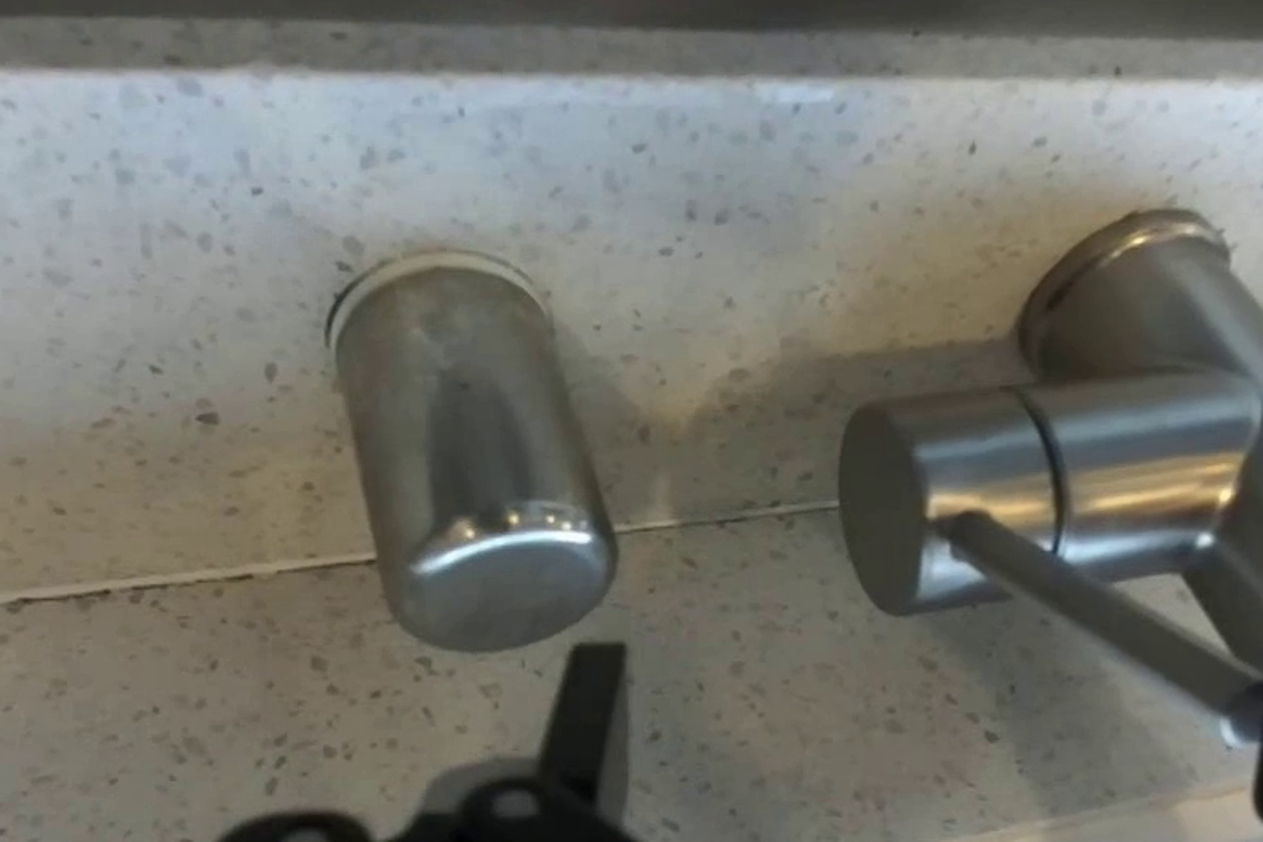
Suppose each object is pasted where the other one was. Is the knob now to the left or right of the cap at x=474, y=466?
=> Left.
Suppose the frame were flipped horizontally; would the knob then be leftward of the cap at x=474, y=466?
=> Yes.
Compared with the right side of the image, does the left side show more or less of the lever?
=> Less.
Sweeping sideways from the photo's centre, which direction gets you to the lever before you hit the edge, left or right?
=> Right.
